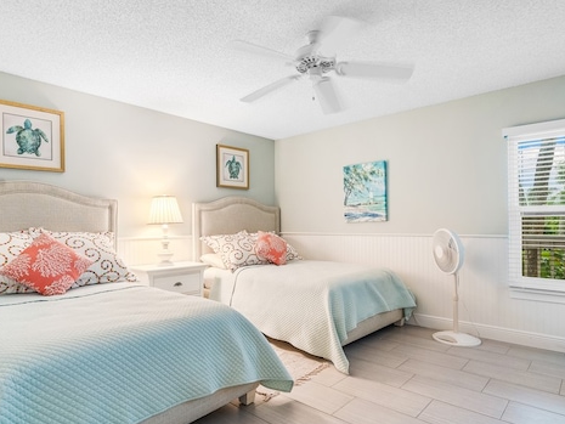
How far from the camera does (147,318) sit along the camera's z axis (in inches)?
67.2

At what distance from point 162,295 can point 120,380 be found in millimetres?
719

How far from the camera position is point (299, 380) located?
8.08 feet

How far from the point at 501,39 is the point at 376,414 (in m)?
2.46

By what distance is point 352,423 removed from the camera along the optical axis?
1.94m

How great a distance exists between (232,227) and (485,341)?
2.86 m

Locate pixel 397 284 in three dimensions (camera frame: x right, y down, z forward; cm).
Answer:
(115, 73, 359)

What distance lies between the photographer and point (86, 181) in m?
3.21

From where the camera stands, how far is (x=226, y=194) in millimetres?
4491

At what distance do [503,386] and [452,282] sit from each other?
1.29m

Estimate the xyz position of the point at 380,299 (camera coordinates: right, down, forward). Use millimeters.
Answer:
(889, 796, 3263)

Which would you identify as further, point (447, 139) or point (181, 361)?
point (447, 139)

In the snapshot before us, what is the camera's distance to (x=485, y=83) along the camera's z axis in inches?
125

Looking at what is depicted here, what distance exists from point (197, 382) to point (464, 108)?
3335 mm

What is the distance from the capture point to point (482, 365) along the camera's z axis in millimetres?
2721

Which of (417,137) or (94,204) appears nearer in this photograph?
(94,204)

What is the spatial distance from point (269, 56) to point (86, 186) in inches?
84.6

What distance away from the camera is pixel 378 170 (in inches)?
160

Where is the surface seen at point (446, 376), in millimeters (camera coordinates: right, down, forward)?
(1154, 1159, 2535)

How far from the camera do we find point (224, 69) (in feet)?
9.08

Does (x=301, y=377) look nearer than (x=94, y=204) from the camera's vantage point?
Yes

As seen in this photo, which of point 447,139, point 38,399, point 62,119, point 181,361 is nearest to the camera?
point 38,399

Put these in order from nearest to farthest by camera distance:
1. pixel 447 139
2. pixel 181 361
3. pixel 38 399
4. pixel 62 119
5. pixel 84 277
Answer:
pixel 38 399 < pixel 181 361 < pixel 84 277 < pixel 62 119 < pixel 447 139
